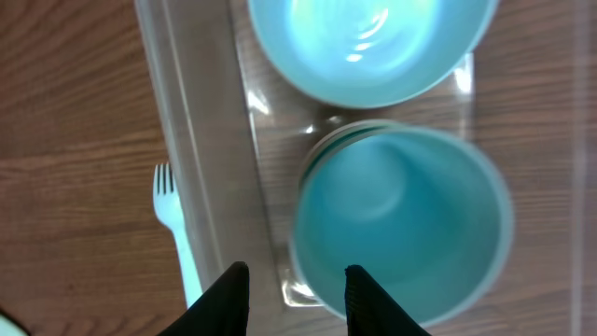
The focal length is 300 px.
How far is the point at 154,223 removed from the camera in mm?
258

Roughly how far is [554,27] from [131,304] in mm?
400

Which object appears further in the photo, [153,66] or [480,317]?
[480,317]

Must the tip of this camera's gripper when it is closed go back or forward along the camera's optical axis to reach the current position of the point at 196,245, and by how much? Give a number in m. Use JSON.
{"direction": "forward", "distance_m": 0.055}

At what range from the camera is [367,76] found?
0.193 m

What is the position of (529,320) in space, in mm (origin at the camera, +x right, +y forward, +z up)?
(184, 240, -121)

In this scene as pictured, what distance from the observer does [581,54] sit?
0.655ft

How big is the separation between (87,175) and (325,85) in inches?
8.58

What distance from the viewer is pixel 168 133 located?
0.136 m

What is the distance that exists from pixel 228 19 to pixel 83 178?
0.182 metres

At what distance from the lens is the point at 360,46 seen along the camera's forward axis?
0.629ft

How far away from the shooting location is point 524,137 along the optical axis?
8.40 inches

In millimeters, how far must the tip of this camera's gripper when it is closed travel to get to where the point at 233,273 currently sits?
22

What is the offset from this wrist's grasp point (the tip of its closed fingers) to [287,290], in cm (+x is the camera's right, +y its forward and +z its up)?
(-0.9, 16.2, -7.0)

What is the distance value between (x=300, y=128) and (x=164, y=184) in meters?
0.119

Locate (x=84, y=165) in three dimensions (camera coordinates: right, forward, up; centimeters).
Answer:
(-18.3, 25.5, 0.3)

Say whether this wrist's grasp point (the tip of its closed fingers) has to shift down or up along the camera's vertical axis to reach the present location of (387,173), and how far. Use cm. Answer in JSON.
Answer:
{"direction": "up", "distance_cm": 3.1}

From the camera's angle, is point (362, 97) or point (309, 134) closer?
point (362, 97)

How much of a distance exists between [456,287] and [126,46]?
0.266 metres

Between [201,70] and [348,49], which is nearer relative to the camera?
[348,49]

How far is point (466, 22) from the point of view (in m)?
0.155

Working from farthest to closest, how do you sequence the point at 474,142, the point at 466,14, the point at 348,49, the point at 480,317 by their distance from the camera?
the point at 480,317 > the point at 474,142 > the point at 348,49 > the point at 466,14

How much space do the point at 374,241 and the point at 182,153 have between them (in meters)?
0.108

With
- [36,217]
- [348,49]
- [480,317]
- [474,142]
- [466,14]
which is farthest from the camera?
[36,217]

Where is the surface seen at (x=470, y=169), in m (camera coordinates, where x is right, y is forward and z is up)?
(0.066, 0.117, 0.000)

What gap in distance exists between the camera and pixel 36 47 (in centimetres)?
23.9

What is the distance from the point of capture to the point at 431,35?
18.2 centimetres
